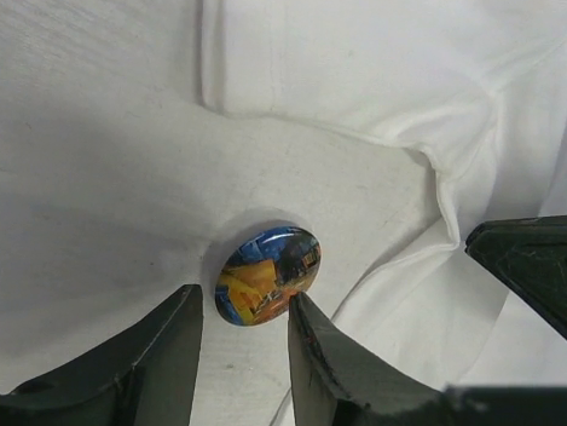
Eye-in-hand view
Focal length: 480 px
<question>The spot at (57, 178) and the brooch seen at (267, 275): which is further from the camera?
(A) the spot at (57, 178)
(B) the brooch seen at (267, 275)</question>
<answer>(B) the brooch seen at (267, 275)</answer>
<question>So how far away from us is the spot at (69, 232) in this picture?
(A) 6.1 cm
(B) 12.6 cm
(C) 2.9 cm</question>
<answer>(B) 12.6 cm</answer>
<question>Which of these is closer to the viewer: the spot at (296, 92) or the spot at (302, 223)?
(A) the spot at (296, 92)
(B) the spot at (302, 223)</question>
<answer>(A) the spot at (296, 92)</answer>
<question>I need to know which of the spot at (40, 45) and the spot at (430, 24) is farther from the camera.
(A) the spot at (40, 45)
(B) the spot at (430, 24)</question>
<answer>(B) the spot at (430, 24)</answer>
<question>Quick one: depth of the spot at (310, 291)?
(A) 6.5 cm
(B) 18.8 cm
(C) 11.1 cm</question>
<answer>(B) 18.8 cm</answer>
